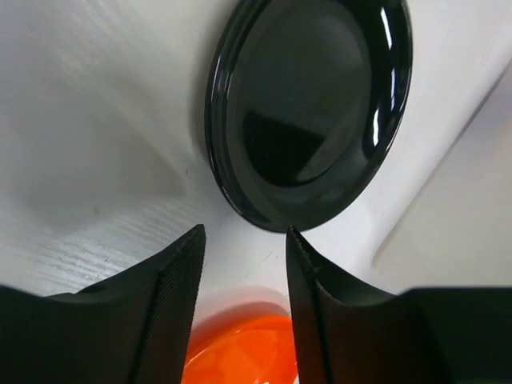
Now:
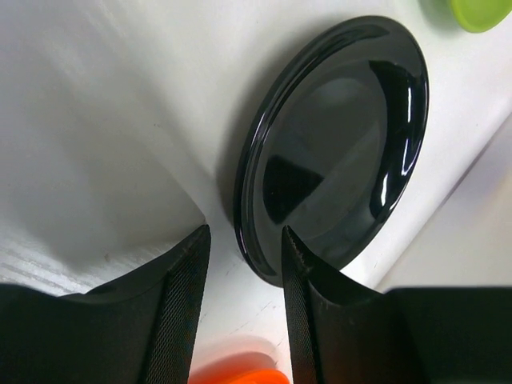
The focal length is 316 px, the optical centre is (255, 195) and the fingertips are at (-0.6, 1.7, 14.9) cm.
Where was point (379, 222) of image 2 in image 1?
[376, 164]
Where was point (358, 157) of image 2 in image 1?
[342, 96]
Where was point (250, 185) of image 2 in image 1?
[223, 140]
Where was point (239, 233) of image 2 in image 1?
[222, 189]
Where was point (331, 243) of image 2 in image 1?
[326, 188]
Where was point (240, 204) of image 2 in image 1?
[215, 160]
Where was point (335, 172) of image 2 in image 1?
[319, 116]
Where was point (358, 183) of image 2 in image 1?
[346, 125]
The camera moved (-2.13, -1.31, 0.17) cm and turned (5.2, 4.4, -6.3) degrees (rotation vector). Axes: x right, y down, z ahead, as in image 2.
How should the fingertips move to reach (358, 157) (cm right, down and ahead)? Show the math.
In image 1: (342, 96)
Lens distortion: small
Corrected for the turn = (342, 96) rotated by (-5.2, -4.4, 6.3) degrees = (323, 137)
Parallax in x = 323 - 358 = -35 px
Pixels from centre = 323 - 255 = 68 px
Depth = (focal length * move right - pixels from centre * move ahead) / parallax = (316 * (-2.13) - 68 * 0.17) / (-35) = (-673.08 - 11.56) / (-35) = -684.64 / (-35) = 19.6 cm
Right of the camera = (x - centre x) * depth / focal length = (358 - 255) * 19.6 / 316 = 6.4 cm
Down from the camera = (y - centre y) * depth / focal length = (157 - 195) * 19.6 / 316 = -2.4 cm
From the fingertips = (right, down, depth) - fingertips = (6.4, -2.4, 19.6) - (-0.6, 1.7, 14.9) = (7.0, -4.1, 4.7) cm
Would closing now pinch that exact spot? no
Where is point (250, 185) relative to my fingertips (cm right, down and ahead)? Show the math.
In image 1: (223, 140)
Lens distortion: small
Corrected for the turn = (223, 140) rotated by (-5.2, -4.4, 6.3) degrees = (203, 164)
Parallax in x = 203 - 250 = -47 px
Pixels from centre = 203 - 255 = -52 px
Depth = (focal length * move right - pixels from centre * move ahead) / parallax = (316 * (-2.13) - (-52) * 0.17) / (-47) = (-673.08 - (-8.84)) / (-47) = -664.24 / (-47) = 14.1 cm
Right of the camera = (x - centre x) * depth / focal length = (250 - 255) * 14.1 / 316 = -0.2 cm
Down from the camera = (y - centre y) * depth / focal length = (185 - 195) * 14.1 / 316 = -0.4 cm
From the fingertips = (right, down, depth) - fingertips = (-0.2, -0.4, 14.1) - (-0.6, 1.7, 14.9) = (0.4, -2.1, -0.8) cm
Would closing now pinch that exact spot? no
